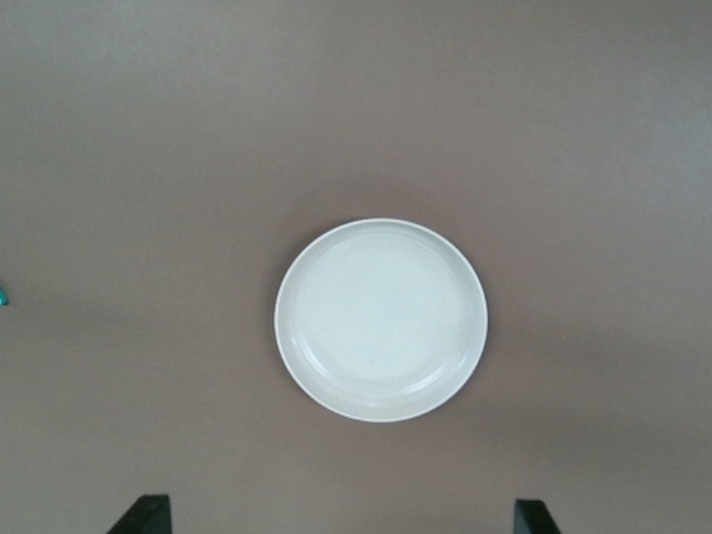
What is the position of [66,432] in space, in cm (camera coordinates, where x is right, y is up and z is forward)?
(-29.8, -17.1, 60.4)

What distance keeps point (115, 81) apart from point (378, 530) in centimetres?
51.1

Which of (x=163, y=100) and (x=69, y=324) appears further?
(x=69, y=324)

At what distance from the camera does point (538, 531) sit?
0.123 meters

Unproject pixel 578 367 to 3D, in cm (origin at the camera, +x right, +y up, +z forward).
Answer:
(22.2, -10.0, 56.3)

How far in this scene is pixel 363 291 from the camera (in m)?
0.556

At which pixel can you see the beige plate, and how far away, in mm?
[383,318], 560 mm

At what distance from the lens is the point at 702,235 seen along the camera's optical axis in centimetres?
53.4

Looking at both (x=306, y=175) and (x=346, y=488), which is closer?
(x=306, y=175)

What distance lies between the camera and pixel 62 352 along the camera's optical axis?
23.12 inches

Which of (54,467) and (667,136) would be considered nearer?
(667,136)

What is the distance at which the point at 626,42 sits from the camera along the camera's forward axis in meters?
0.507

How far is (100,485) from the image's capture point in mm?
614

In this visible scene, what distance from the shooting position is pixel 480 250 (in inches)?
21.54

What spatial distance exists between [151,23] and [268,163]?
0.503 feet

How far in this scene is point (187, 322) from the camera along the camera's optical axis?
57.5 cm

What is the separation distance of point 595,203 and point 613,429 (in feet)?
0.762

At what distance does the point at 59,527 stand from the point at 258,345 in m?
0.308
